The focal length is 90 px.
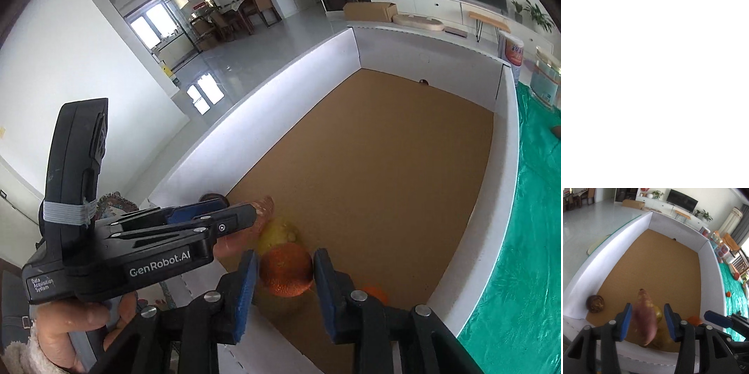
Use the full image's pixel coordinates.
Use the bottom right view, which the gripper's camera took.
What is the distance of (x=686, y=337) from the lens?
5.9 centimetres

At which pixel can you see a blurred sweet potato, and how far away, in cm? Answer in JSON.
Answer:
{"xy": [646, 319], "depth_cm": 9.2}

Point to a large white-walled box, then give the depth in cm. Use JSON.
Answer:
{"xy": [625, 235], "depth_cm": 19.0}

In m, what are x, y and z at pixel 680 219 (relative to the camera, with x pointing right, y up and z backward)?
(0.779, 1.842, -2.109)

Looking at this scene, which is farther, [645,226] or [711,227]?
[711,227]

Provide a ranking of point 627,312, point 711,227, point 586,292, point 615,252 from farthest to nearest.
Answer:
point 711,227 → point 615,252 → point 586,292 → point 627,312

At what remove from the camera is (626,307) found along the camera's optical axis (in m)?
0.102

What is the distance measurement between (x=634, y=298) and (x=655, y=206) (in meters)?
2.889

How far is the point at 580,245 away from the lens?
84.2cm

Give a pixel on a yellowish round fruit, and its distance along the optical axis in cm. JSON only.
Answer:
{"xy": [658, 314], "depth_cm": 15.3}

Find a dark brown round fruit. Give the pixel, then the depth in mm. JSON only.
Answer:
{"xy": [595, 304], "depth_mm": 137}

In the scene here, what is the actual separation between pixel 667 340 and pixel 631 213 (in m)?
2.457

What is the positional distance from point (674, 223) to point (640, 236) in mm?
169

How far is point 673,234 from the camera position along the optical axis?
0.369 metres

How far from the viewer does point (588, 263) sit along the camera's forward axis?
102 millimetres

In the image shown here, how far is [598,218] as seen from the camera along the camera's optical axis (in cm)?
126.6

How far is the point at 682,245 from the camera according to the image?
386 mm

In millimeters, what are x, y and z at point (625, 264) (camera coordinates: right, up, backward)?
(-84, 46, -230)

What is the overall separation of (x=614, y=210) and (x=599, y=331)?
8.713 ft

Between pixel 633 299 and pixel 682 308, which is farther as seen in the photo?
pixel 682 308

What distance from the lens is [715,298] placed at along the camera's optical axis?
0.200m
